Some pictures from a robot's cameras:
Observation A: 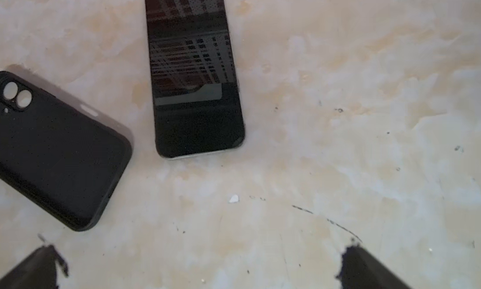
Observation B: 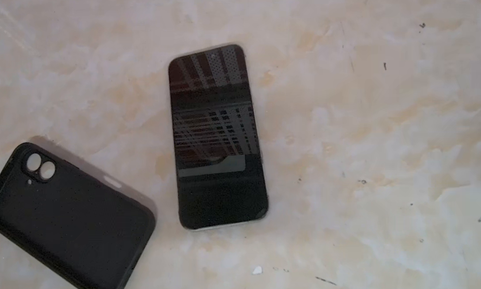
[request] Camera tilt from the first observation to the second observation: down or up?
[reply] up
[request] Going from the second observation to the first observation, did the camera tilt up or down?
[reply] down
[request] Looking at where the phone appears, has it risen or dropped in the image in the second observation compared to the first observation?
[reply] dropped
